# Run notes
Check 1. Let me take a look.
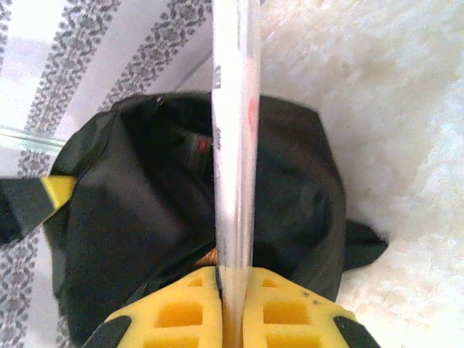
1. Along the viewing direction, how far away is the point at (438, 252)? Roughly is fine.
I'd say 9 in.
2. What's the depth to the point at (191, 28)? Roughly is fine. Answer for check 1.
Approximately 21 in.
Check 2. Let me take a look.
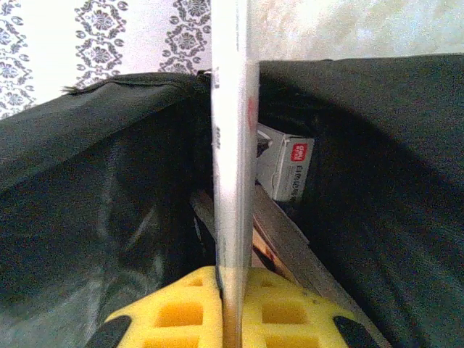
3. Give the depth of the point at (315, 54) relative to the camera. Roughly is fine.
The depth is 12 in.
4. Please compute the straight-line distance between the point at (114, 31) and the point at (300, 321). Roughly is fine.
approx 20 in
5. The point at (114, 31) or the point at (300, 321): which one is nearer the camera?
Going with the point at (300, 321).
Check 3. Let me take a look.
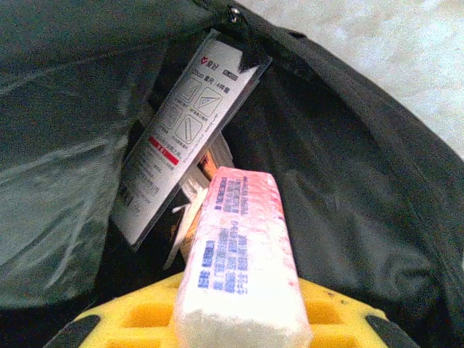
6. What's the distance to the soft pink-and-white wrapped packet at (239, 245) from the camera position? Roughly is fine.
Looks like 3 in.
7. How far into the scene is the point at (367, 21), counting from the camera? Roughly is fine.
Roughly 11 in from the viewpoint.
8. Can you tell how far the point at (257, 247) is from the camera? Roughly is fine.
3 in from the camera.
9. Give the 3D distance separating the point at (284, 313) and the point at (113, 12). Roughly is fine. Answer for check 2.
My estimate is 19 in.
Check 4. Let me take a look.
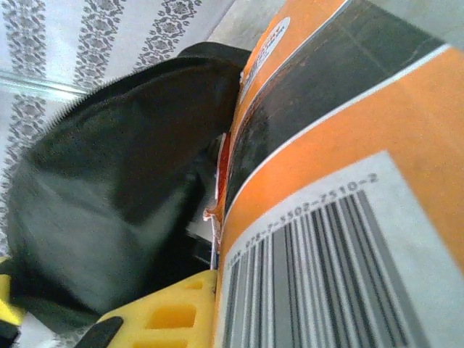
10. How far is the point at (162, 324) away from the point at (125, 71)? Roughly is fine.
Straight line: 31 in.
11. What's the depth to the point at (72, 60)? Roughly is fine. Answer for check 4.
About 28 in from the camera.
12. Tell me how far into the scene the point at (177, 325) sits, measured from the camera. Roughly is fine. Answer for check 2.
Close to 3 in.
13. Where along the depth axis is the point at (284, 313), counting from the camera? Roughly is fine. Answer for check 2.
Estimated at 3 in.
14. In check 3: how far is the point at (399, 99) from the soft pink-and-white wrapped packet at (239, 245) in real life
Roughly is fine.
~10 in
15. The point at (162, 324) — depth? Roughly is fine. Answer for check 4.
Close to 3 in.
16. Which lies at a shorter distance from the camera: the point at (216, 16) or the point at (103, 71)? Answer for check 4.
I'd say the point at (216, 16).
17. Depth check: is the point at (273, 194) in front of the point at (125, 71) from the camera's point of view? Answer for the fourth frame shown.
yep
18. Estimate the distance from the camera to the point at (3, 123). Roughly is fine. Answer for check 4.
It's 28 in away.
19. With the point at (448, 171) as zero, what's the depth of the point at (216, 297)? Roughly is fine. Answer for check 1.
I'd say -6 in.
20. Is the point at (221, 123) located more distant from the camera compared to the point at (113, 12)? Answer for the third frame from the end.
nope
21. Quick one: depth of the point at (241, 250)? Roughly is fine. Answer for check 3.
3 in.
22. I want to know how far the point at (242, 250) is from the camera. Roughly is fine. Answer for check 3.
It's roughly 3 in from the lens.
